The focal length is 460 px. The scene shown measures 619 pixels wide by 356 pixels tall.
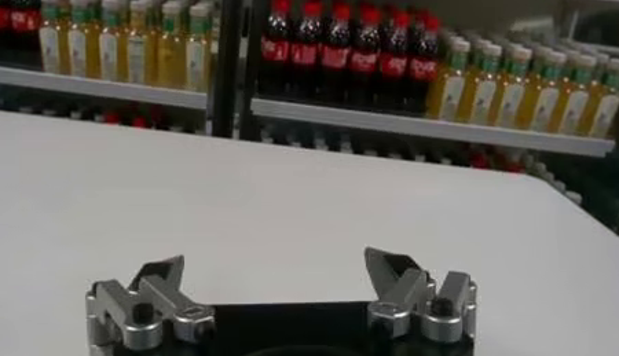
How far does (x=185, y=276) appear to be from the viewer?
0.35 m

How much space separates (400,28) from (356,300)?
0.85m

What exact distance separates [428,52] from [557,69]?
0.980 ft

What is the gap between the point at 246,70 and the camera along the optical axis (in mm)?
1026

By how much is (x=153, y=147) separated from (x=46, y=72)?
71.2cm

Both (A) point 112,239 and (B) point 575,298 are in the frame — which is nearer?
(A) point 112,239

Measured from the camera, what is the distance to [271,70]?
1086 millimetres

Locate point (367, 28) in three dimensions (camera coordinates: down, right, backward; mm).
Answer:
(-348, 133, -1066)

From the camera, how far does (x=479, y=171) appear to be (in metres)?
0.66

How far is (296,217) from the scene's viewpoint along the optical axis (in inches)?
18.24

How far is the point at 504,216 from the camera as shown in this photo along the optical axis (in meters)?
0.55

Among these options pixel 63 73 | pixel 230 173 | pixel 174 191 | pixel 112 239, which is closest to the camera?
pixel 112 239

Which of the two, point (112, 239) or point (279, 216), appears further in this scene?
point (279, 216)

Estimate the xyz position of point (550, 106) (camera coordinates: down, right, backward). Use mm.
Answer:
(-171, 570, -1134)

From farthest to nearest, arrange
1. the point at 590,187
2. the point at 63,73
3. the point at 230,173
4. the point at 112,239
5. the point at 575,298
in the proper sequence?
the point at 590,187 → the point at 63,73 → the point at 230,173 → the point at 575,298 → the point at 112,239

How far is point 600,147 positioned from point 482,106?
0.973 ft

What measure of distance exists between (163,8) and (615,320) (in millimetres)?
1009

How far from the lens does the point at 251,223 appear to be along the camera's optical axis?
441 millimetres

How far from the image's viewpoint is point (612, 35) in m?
1.23

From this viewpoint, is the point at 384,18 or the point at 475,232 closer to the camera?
the point at 475,232

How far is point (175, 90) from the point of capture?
42.24 inches

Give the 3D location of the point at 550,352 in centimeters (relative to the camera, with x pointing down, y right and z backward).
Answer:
(12.6, 17.3, -35.0)

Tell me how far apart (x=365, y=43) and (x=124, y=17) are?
22.80 inches
